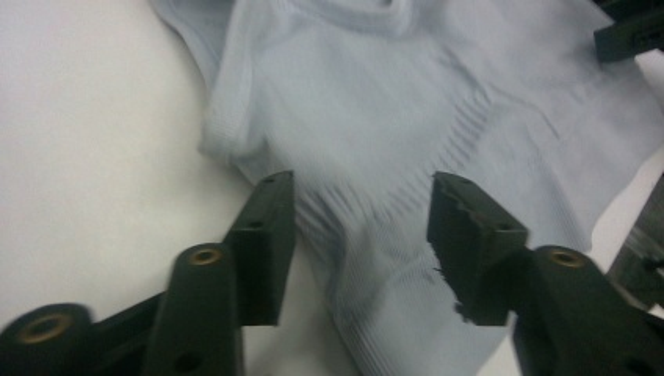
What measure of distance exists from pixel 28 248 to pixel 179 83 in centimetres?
10.8

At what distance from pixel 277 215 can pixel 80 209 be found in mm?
114

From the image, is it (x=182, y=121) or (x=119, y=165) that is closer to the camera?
(x=119, y=165)

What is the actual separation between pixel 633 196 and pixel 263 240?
0.251 m

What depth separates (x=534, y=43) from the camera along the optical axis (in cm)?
24.4

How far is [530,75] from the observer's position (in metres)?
0.230

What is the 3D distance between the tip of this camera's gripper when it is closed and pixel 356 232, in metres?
0.028

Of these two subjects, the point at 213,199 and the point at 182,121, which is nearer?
the point at 213,199

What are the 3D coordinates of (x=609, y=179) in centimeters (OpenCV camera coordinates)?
(17.7, -0.6, 21.5)

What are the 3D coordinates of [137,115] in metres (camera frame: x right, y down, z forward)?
(-0.102, -0.038, 0.176)

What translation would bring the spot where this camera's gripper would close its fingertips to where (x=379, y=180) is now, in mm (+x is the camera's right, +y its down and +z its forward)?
(13, -11, 47)

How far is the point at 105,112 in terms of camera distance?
0.568 feet

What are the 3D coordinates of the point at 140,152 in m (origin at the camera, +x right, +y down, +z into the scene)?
(-0.094, -0.018, 0.165)

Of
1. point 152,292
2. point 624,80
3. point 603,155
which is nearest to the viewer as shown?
point 152,292

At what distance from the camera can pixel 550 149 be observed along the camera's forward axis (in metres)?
0.206

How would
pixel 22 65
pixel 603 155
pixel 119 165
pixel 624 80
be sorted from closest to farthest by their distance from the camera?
pixel 119 165, pixel 22 65, pixel 603 155, pixel 624 80

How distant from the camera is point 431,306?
0.451ft

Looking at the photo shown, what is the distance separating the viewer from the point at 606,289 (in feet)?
0.197

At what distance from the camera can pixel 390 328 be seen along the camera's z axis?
124 mm

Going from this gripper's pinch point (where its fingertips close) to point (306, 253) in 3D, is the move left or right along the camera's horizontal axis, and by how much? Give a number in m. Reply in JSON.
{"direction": "left", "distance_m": 0.021}

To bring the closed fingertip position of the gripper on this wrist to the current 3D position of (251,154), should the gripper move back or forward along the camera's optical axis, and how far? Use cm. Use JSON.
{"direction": "forward", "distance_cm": 3.0}

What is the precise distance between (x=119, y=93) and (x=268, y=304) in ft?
0.537

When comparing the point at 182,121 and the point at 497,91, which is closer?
the point at 182,121

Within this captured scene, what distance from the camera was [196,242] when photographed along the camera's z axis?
0.482 feet

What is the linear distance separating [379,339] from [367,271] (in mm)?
26

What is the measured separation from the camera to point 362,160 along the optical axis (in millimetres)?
163

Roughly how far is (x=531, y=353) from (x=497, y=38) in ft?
0.756
